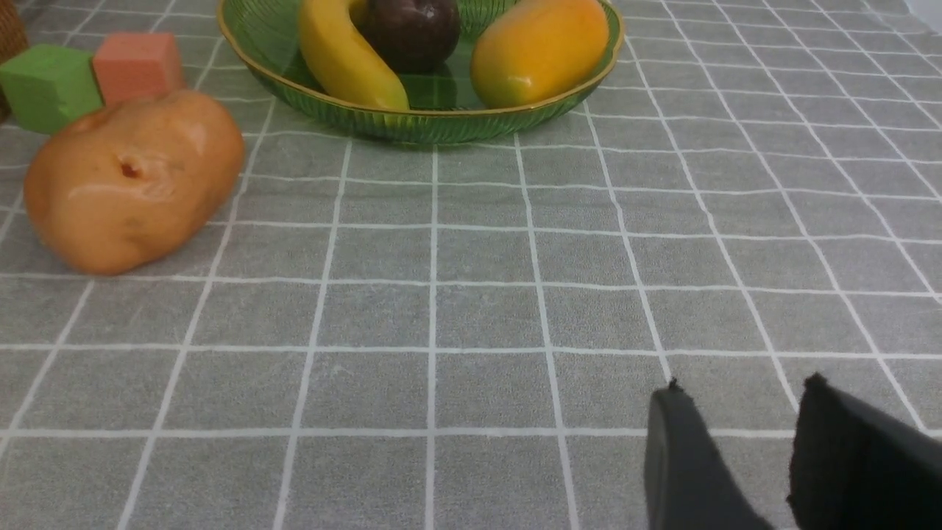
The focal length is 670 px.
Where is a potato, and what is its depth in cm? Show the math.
Pixel: (133, 180)
Opposite edges: (108, 107), (167, 254)
Size in the image = √((167 − 108)² + (254 − 107)²) = 158 px
Actual size ≈ 6.7 cm
Depth = focal length × actual size / size in the image = 670 × 6.7 / 158 = 28.4 cm
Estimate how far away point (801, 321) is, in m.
0.30
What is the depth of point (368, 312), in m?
0.29
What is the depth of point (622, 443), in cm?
25.1
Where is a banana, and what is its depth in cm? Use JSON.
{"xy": [346, 54], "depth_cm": 38.2}
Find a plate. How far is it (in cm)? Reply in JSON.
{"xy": [442, 126], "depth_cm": 36.1}
